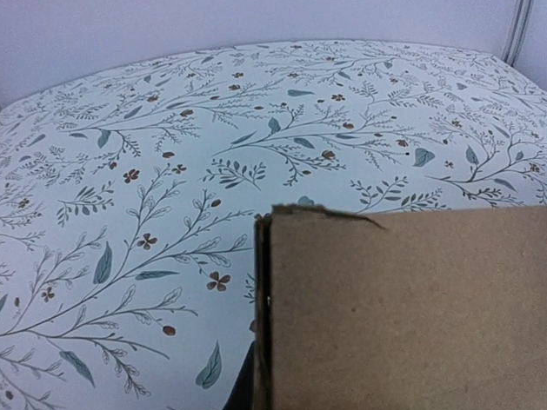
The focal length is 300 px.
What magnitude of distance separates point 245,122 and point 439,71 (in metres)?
0.338

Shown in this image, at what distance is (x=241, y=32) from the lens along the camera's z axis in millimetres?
456

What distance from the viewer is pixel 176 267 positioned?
180mm

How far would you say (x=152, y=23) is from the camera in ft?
1.356

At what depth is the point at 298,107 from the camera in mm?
305

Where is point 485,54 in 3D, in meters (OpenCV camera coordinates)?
(0.493, -0.348, 0.504)

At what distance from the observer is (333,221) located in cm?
6.0

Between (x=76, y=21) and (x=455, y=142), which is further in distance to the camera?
(x=76, y=21)

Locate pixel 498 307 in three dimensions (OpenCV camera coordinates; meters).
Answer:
(0.049, 0.022, 0.049)

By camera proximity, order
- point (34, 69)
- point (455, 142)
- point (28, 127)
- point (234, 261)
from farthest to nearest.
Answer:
point (34, 69), point (28, 127), point (455, 142), point (234, 261)

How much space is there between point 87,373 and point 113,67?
513 mm

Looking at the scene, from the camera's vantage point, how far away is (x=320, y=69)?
0.375m

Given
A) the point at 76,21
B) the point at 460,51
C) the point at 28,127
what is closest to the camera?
the point at 28,127

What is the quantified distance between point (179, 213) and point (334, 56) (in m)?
0.350

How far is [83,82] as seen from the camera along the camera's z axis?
42.1 cm

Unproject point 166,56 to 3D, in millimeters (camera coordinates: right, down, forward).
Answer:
(-189, -264, 457)

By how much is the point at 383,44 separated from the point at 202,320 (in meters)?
0.540

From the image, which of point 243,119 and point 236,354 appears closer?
point 236,354

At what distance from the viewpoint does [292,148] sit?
0.256m

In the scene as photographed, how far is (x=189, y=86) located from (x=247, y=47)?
164 millimetres

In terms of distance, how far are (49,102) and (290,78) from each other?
1.338 feet

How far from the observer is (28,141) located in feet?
1.003

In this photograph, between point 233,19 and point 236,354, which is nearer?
point 236,354
